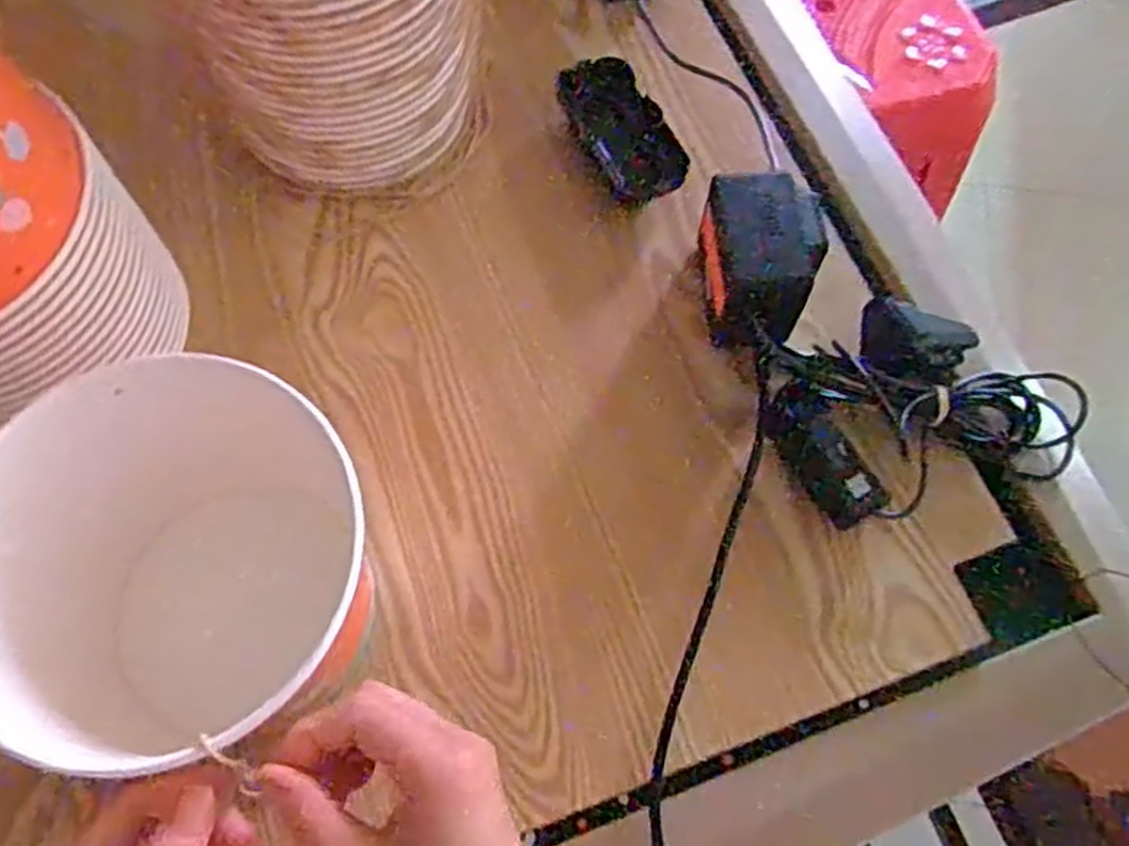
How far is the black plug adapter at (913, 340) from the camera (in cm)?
47.0
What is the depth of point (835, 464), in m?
0.459
